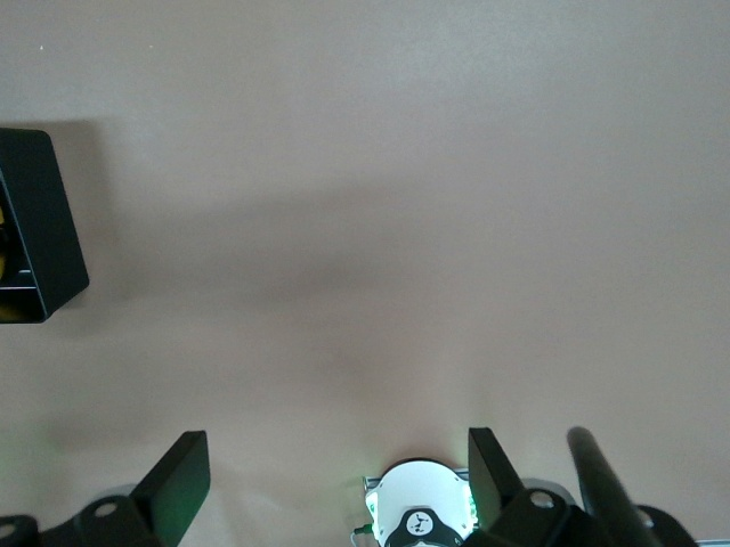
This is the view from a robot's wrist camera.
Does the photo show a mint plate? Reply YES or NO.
NO.
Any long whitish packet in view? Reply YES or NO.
NO.
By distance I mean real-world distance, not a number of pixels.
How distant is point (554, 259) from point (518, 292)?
66 mm
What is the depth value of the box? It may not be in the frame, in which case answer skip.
About 548 mm from the camera.
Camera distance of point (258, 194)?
Estimated at 591 mm.
